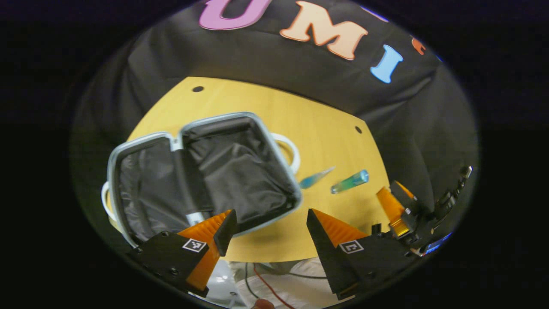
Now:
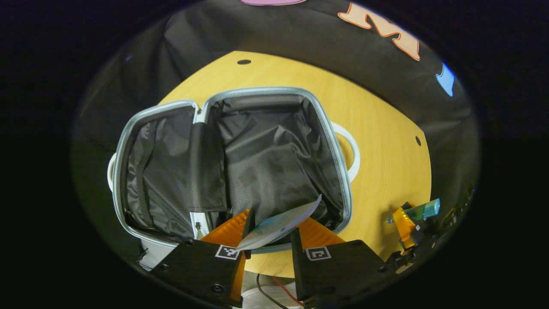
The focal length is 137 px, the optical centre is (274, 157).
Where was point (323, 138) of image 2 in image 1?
[268, 146]
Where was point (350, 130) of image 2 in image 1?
[291, 135]
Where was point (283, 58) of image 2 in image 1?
[229, 81]
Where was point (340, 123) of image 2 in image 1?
[280, 132]
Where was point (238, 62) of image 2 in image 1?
[193, 89]
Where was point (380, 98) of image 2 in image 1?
[318, 102]
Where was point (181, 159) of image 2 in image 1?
[169, 179]
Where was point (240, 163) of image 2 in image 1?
[212, 175]
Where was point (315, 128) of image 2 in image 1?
[262, 140]
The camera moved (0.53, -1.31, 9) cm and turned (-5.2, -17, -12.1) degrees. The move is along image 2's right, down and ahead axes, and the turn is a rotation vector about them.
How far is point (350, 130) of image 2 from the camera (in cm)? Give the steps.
In image 1: (291, 135)
Lens distortion: too large to triangulate
Depth by eye ≈ 31.4 cm
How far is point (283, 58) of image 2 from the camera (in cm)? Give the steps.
In image 1: (229, 81)
Lens distortion: too large to triangulate
Depth by eye ≈ 42.7 cm
